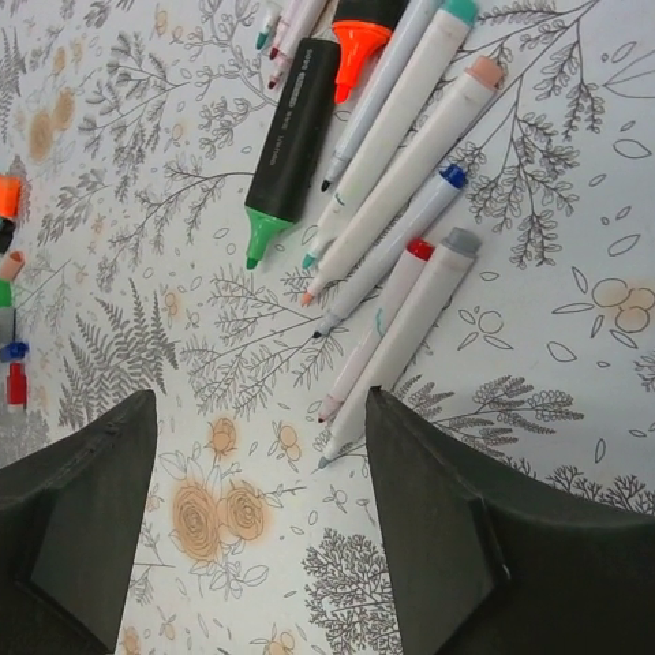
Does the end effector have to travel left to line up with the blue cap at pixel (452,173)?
No.
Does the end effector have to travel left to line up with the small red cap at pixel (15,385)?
Yes.
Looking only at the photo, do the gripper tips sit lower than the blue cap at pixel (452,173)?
Yes.
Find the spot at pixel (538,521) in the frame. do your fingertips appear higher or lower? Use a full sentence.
The fingertips are higher in the frame.
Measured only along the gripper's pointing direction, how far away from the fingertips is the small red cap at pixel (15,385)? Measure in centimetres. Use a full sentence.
The small red cap at pixel (15,385) lies ahead of the gripper tips, along the gripper axis, by 16.6cm.
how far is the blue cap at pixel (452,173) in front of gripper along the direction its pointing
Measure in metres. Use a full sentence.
Only counting the approach direction, the blue cap at pixel (452,173) is forward of the fingertip plane by 0.079m.
